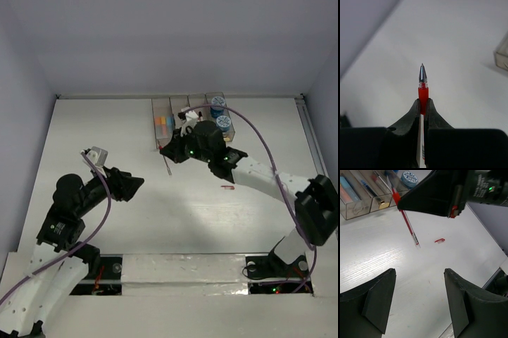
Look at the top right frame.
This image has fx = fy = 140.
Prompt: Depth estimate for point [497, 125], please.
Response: 27.4 cm

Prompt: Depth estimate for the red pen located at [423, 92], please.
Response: 13.5 cm

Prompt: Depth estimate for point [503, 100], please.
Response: 28.3 cm

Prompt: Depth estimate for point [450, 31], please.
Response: 39.9 cm

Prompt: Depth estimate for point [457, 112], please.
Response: 32.0 cm

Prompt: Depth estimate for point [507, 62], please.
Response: 26.6 cm

